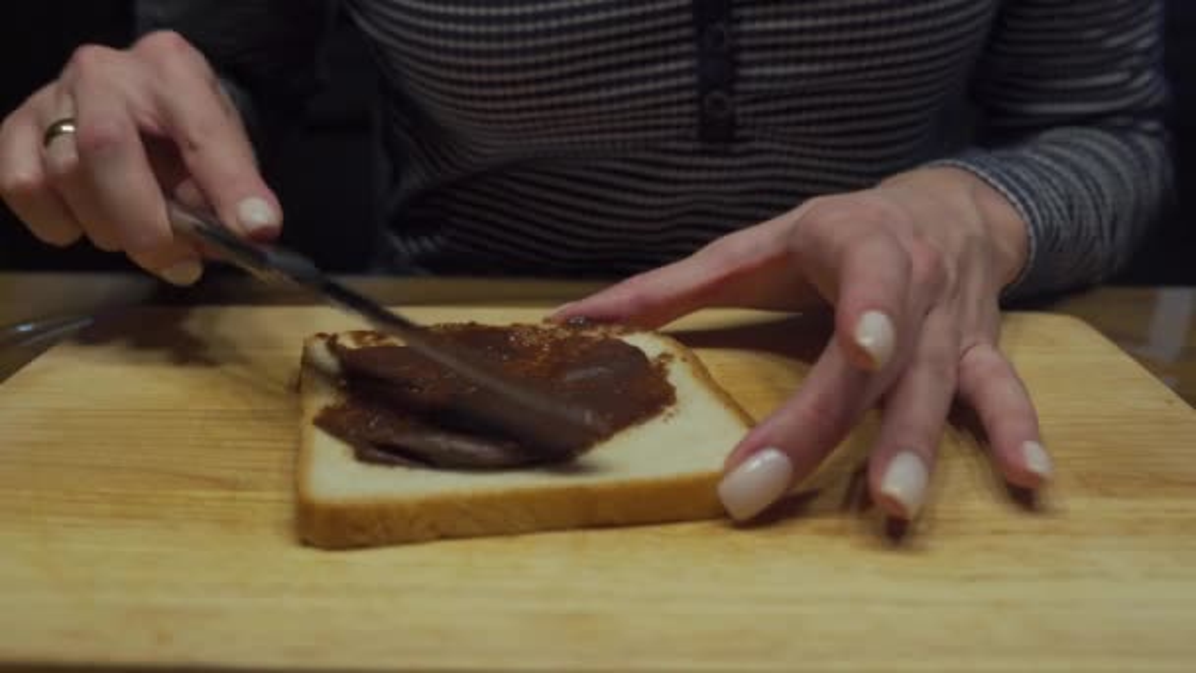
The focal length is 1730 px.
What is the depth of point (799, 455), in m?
0.432
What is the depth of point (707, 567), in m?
0.411
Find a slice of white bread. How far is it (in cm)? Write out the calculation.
Location: (518, 496)
Opposite edges: (298, 492), (746, 429)
Size in pixels = √((746 - 298)² + (492 - 429)²) = 452 px
Actual size ≈ 11.2 cm
Distance = focal length × actual size / size in pixels = 1730 × 11.2 / 452 = 42.9 cm
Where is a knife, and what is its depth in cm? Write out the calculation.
Location: (494, 388)
Opposite edges: (168, 203), (589, 443)
Size in pixels = √((589 - 168)² + (443 - 203)²) = 485 px
Actual size ≈ 12.6 cm
Distance = focal length × actual size / size in pixels = 1730 × 12.6 / 485 = 44.9 cm
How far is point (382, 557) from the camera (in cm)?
41.6
